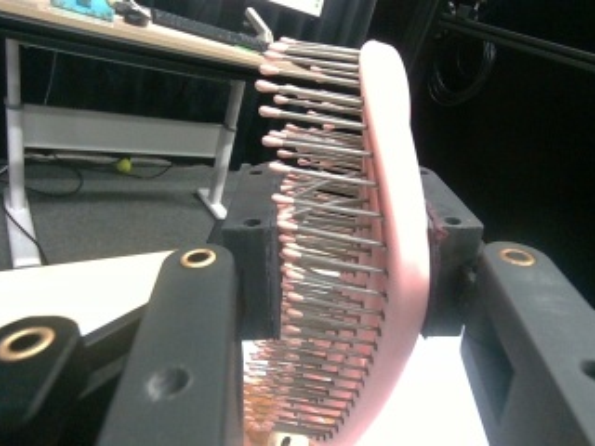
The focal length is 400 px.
Query: What is the depth value of the hairbrush @ (385, 231)? Answer in a sentence.
Result: Seen from the camera, the hairbrush @ (385, 231) lies at a depth of 8.3 centimeters.
Query: What is the depth value of point (506, 164)? Answer in a sentence.
Result: Seen from the camera, point (506, 164) lies at a depth of 116.7 centimeters.
Query: What is the depth value of point (467, 60)? Answer in a sentence.
Result: Seen from the camera, point (467, 60) lies at a depth of 127.7 centimeters.
Query: What is the depth value of point (79, 391)? Answer in a sentence.
Result: Seen from the camera, point (79, 391) lies at a depth of 6.1 centimeters.
Query: What is the depth value of point (387, 84)? Answer in a sentence.
Result: Seen from the camera, point (387, 84) lies at a depth of 9.2 centimeters.
Query: What is the depth value of point (79, 344)? Answer in a sentence.
Result: Seen from the camera, point (79, 344) lies at a depth of 6.2 centimeters.
Query: Which lies at a shorter distance from the camera: point (400, 274) or point (564, 235)? Answer in a sentence.
Result: Of point (400, 274) and point (564, 235), the shallower in depth is point (400, 274).
